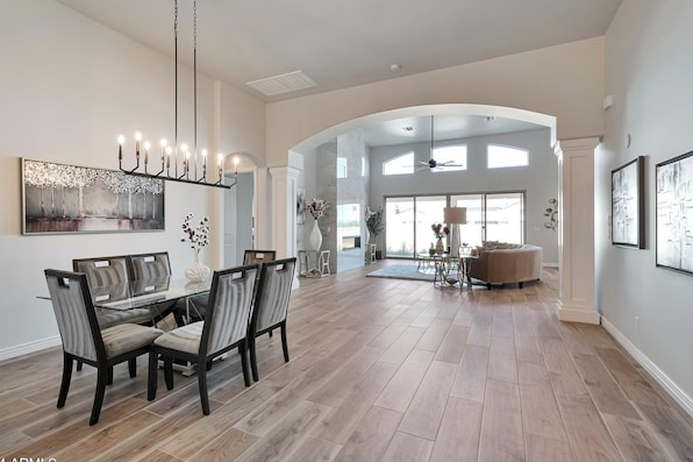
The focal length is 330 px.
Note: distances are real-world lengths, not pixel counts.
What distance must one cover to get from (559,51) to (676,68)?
7.25 ft

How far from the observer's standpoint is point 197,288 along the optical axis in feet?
9.24

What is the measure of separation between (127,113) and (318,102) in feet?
9.48

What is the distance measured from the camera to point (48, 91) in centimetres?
338

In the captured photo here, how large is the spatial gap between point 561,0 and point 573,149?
1688 millimetres

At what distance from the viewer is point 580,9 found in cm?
356

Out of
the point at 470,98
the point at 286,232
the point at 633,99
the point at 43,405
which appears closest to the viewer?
the point at 43,405

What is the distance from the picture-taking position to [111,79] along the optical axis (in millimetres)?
3939

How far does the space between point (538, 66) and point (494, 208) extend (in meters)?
6.94

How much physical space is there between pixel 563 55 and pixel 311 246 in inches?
232

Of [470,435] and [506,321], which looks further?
[506,321]

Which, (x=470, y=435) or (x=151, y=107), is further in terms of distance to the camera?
(x=151, y=107)

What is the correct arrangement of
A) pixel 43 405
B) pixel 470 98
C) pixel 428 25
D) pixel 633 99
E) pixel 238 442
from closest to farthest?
pixel 238 442, pixel 43 405, pixel 633 99, pixel 428 25, pixel 470 98

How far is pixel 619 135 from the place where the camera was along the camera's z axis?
11.7 ft

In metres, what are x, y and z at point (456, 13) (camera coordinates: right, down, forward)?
(1.18, -2.34, 3.61)

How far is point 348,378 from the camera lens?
106 inches

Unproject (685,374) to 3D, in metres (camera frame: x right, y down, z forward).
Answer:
(2.30, 0.97, 2.23)

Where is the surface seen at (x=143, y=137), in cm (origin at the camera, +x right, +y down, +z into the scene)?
(-261, -119, 425)

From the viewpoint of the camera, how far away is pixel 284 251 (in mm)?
6171

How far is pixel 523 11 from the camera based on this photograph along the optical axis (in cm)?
357

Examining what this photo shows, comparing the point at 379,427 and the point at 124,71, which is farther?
the point at 124,71

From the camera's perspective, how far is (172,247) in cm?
461

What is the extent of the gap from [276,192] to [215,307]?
4272mm
